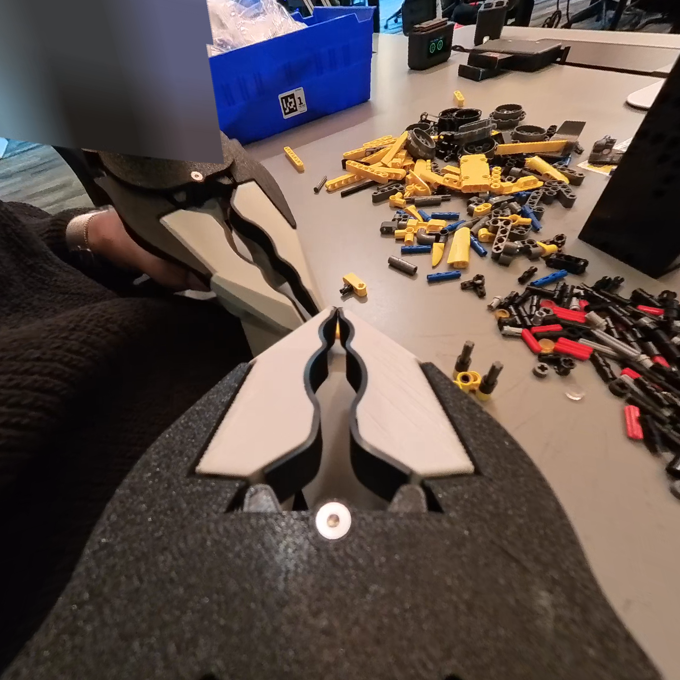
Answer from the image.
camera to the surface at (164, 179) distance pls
6.2 inches
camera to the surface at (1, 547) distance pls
3.6 inches
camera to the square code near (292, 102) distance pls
17.1 inches
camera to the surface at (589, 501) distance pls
4.8 inches
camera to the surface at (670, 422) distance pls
5.2 inches
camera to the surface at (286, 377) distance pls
3.6 inches
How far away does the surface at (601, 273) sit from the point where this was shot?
7.6 inches
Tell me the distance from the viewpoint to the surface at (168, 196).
6.4 inches
